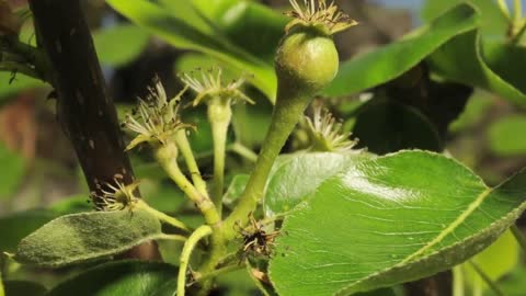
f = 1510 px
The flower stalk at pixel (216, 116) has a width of 1.2 cm.
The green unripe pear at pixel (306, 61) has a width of 1.3 cm.
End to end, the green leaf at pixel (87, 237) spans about 2.7 cm.
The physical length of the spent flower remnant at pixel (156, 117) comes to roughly 1.7 cm.
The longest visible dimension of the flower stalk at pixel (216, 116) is 3.0 cm.
